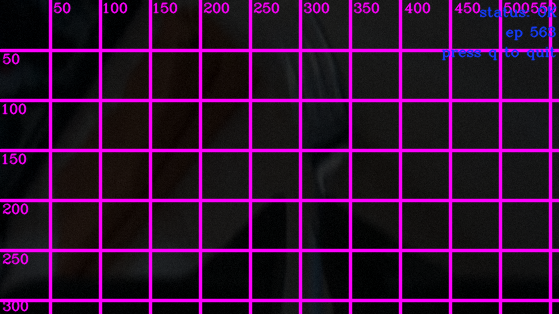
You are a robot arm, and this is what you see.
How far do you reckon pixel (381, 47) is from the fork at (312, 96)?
0.039 m
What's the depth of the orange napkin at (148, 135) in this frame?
0.206 m
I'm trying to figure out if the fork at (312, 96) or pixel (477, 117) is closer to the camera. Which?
pixel (477, 117)
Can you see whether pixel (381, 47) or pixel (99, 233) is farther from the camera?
pixel (99, 233)
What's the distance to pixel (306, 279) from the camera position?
0.133 m
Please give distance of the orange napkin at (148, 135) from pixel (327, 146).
0.125 m
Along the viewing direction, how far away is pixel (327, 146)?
0.142 m
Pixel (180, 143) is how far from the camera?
0.213 m
